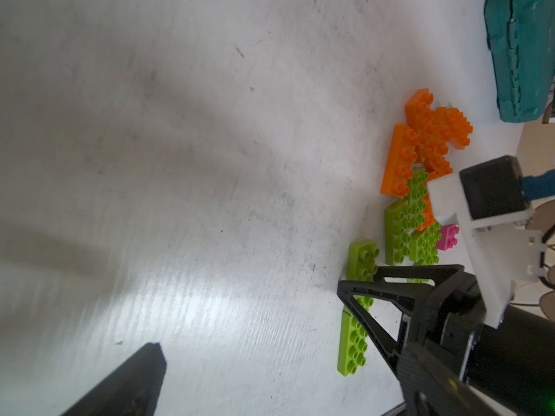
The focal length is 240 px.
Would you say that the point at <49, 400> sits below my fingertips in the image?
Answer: yes
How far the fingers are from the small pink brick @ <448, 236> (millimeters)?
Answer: approx. 330 millimetres
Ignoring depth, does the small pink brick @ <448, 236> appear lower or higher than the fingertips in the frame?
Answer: higher
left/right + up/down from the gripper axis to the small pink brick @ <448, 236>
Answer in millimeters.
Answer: right by 227 millimetres, down by 84 millimetres
